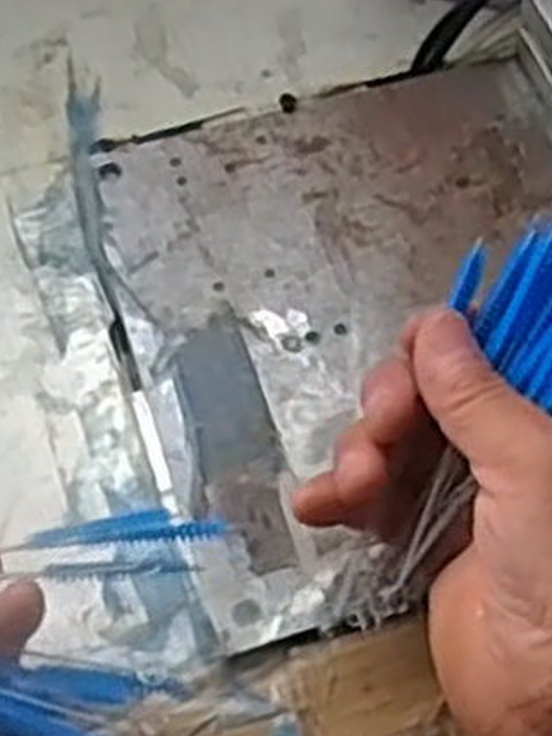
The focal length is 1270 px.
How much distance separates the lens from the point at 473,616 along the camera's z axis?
0.355 meters

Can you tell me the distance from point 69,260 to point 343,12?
0.619 feet

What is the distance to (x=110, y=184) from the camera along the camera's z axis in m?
0.533

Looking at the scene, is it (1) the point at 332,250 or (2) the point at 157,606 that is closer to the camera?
(2) the point at 157,606

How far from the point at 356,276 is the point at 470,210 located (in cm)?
5.8

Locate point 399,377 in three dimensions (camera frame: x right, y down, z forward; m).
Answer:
(0.038, 0.003, 0.387)

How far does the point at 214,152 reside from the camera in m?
0.541

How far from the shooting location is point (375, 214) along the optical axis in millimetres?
518

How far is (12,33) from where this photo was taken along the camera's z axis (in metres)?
0.601

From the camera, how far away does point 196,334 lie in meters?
0.489

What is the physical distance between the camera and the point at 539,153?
535 mm

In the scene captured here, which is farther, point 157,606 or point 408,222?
point 408,222

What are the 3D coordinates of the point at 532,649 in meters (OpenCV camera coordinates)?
(0.068, 0.074, 0.336)

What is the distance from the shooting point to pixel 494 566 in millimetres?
346

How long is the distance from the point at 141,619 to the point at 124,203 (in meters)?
0.177

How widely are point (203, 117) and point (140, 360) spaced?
0.446ft

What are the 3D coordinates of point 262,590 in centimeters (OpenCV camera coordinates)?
(-0.4, 7.4, 43.2)

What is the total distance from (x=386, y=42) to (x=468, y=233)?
126 mm

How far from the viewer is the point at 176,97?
1.883 feet
